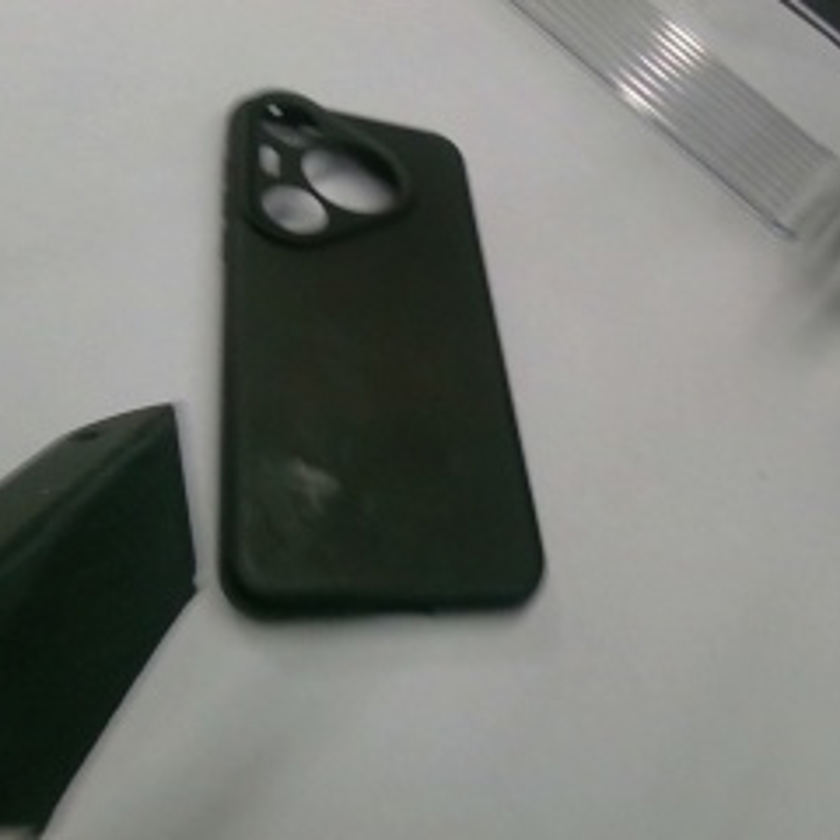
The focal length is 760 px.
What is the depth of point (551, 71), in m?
0.33
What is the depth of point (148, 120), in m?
0.23
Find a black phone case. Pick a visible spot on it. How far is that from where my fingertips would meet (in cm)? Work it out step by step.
Where the fingertips would meet: at (548, 470), depth ≈ 11.4 cm
Black phone case: at (376, 505), depth ≈ 18.0 cm
Forward = object depth − fingertip depth = 18.0 − 11.4 = 6.6 cm
Right of the fingertips ≈ -3.5 cm
Down from the fingertips ≈ 1.3 cm
Straight-line distance = √(forward² + right² + down²) = √(6.6² + (-3.5)² + 1.3²) = 7.6 cm
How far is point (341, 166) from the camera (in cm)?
24.2
